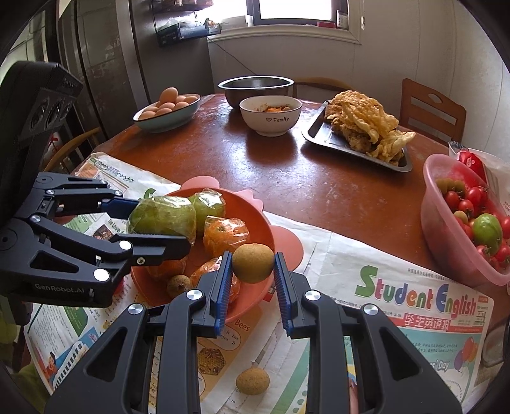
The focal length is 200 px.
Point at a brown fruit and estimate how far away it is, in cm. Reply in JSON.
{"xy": [252, 263], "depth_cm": 10.8}
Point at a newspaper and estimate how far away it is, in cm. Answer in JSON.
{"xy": [398, 264], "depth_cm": 14.7}
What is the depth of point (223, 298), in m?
0.08
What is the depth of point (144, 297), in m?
0.13
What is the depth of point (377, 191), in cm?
23.2
